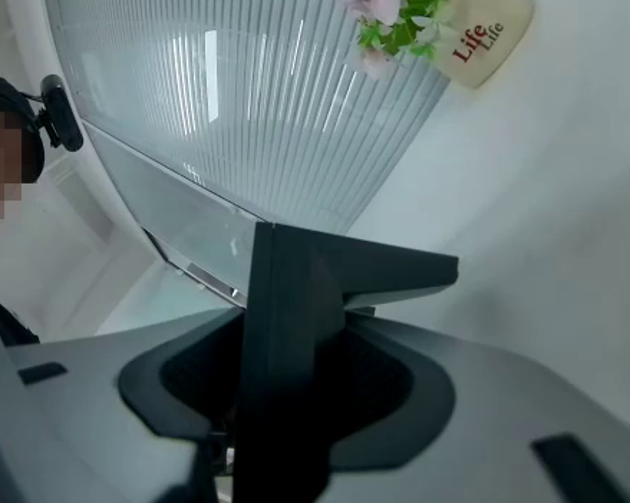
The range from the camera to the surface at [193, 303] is 93.2 inches.
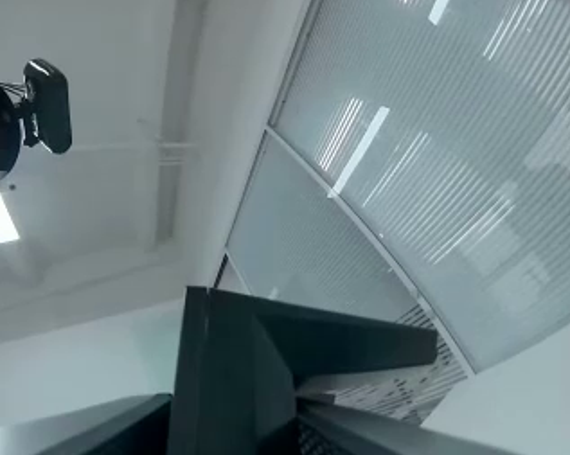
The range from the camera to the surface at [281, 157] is 61.6 inches.
